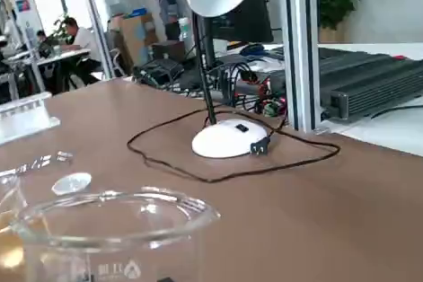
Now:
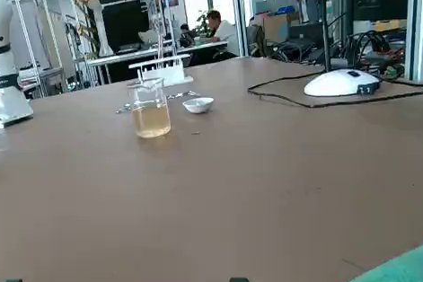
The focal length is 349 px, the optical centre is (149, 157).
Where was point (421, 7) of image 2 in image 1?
[298, 59]
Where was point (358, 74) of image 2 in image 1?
[247, 128]
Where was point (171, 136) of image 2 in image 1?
hidden
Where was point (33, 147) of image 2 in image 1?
out of view
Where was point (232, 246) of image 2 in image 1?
out of view
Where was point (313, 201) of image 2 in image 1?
out of view
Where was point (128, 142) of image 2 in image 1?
out of view
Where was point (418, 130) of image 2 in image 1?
[345, 234]
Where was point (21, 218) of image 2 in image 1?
out of view
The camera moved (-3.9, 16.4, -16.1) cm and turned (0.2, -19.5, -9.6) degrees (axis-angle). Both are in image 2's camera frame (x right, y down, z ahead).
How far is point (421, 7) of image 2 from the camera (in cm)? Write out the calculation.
In image 1: (298, 59)
Lens distortion: small
Corrected for the turn = (298, 59) rotated by (-0.2, 19.5, 9.6) degrees = (490, 80)
Shift in y = 80 − 7 = 73 px
Pixels from centre = 80 − 157 = -77 px
Depth = (focal length × move down − pixels from centre × move ahead) / shift = (349 × 16.4 − (-77) × (-16.1)) / 73 = (5723.6 − 1239.7) / 73 = 4483.9 / 73 = 61.4 cm
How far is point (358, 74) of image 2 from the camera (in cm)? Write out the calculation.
In image 1: (247, 128)
Lens distortion: small
Corrected for the turn = (247, 128) rotated by (-0.2, 19.5, 9.6) degrees = (399, 155)
Shift in y = 155 − 74 = 81 px
Pixels from centre = 155 − 157 = -2 px
Depth = (focal length × move down − pixels from centre × move ahead) / shift = (349 × 16.4 − (-2) × (-16.1)) / 81 = (5723.6 − 32.2) / 81 = 5691.4 / 81 = 70.3 cm
